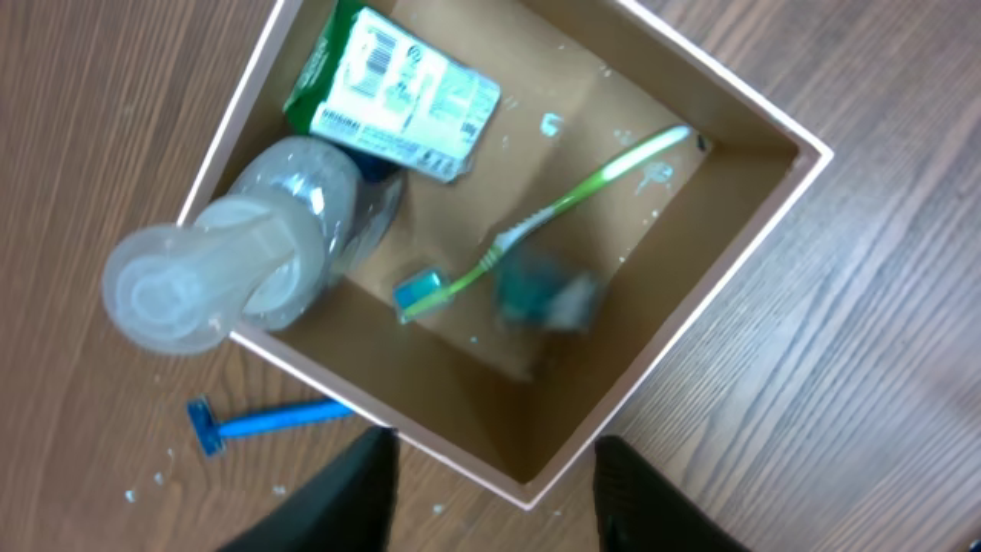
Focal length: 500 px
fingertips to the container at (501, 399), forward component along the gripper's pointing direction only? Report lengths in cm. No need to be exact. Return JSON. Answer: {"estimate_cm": 15}
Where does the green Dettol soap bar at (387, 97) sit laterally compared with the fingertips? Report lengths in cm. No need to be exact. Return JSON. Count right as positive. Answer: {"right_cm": -4}
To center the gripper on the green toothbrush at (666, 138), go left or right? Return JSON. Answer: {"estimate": "right"}
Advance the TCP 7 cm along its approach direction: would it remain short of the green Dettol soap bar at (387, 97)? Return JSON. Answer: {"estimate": true}
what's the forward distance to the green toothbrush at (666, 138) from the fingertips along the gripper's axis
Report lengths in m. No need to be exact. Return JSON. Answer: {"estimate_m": 0.20}
